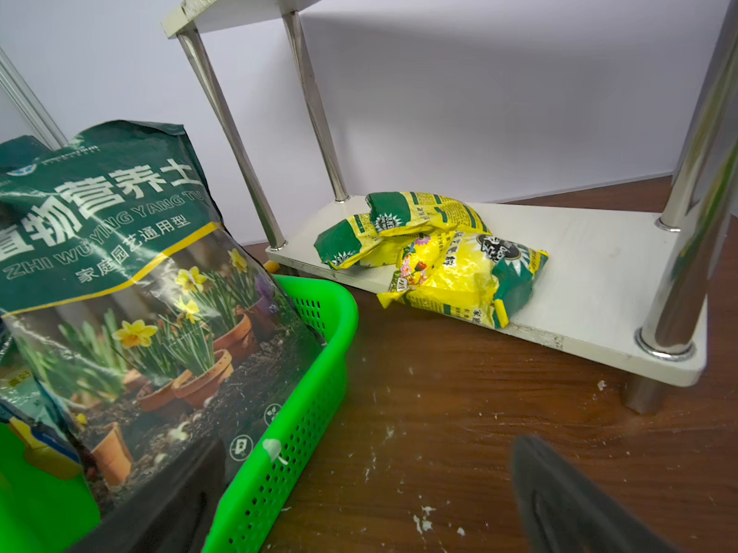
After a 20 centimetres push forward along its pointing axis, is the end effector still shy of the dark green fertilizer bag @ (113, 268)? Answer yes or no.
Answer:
no
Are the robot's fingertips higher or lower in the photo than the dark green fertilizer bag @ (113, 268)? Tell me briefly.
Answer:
The robot's fingertips are lower in the photo.
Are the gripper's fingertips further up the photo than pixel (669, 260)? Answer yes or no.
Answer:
No.
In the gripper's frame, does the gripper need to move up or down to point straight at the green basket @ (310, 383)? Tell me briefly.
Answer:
Go down.
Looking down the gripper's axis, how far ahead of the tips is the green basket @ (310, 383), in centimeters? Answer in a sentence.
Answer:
Along the tool axis, the green basket @ (310, 383) sits beyond the tool tip by 11.3 centimetres.
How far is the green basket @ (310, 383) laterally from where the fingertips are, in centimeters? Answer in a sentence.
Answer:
The side offset from the fingertips to the green basket @ (310, 383) works out to 3.1 centimetres to the left.
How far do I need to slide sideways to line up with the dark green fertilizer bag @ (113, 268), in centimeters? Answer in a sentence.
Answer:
The off-center distance of the dark green fertilizer bag @ (113, 268) from the gripper centerline is 18.5 centimetres to the left.
